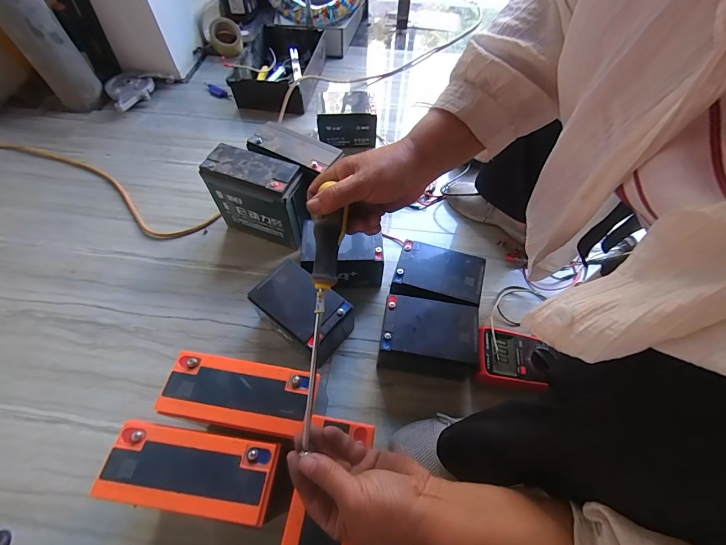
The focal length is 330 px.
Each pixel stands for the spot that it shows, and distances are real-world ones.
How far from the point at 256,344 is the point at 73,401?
0.31 metres

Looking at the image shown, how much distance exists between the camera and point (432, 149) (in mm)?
319

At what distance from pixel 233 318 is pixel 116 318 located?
22.7 cm

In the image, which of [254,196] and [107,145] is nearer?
[254,196]

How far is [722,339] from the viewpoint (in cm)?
12.8

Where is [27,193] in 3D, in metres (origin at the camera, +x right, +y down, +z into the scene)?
(-0.832, -0.196, 0.811)

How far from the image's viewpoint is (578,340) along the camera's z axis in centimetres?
17.4

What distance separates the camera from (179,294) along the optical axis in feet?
2.21

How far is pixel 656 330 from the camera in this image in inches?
5.63

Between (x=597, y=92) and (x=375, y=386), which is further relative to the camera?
(x=375, y=386)

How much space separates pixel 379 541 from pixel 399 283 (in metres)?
0.37

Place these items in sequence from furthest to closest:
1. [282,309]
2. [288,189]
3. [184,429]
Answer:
[288,189], [282,309], [184,429]

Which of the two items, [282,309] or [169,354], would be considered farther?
[169,354]

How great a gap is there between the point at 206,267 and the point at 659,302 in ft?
2.40

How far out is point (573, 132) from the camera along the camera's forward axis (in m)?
0.24

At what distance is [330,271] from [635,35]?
0.875ft

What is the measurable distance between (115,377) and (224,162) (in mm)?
435

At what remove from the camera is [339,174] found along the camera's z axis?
340 mm

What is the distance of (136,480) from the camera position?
35.0 cm

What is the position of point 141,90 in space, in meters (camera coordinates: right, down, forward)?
(-0.688, -0.564, 1.015)

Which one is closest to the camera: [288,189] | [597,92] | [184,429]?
[597,92]

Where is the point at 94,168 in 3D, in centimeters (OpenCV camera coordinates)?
(-70.8, -27.3, 86.2)

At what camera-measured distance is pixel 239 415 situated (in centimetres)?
38.8
